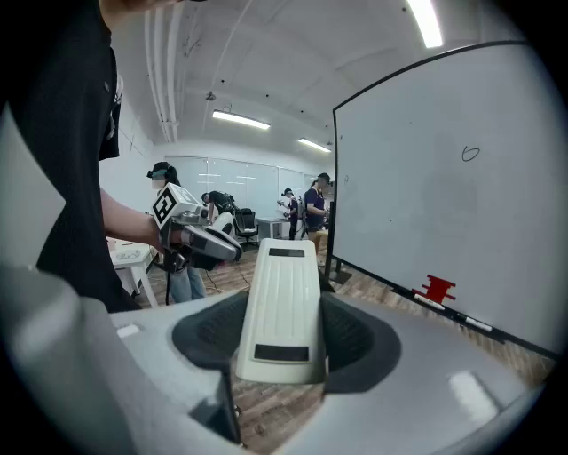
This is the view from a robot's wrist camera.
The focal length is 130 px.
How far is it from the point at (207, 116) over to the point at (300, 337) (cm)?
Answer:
Roughly 435.8 cm.
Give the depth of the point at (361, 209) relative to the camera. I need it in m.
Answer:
Estimated at 0.616 m.
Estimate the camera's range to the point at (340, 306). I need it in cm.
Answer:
It's about 6.8 cm away.
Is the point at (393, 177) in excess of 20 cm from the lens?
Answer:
Yep
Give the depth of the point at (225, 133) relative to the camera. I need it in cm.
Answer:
Around 345.4 cm.
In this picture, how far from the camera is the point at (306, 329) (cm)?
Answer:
It's 7.3 cm away.
